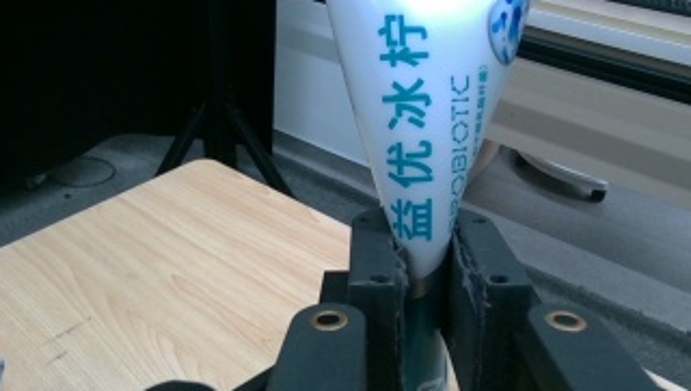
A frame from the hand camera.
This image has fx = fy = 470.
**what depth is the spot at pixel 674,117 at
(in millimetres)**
About 1102 millimetres

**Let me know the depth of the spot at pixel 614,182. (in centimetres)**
About 125 centimetres

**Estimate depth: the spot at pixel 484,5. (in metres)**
About 0.07 metres

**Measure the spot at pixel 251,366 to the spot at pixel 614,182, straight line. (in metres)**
About 1.20 metres

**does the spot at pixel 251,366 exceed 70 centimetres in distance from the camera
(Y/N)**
N

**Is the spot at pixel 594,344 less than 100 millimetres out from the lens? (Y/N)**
Y

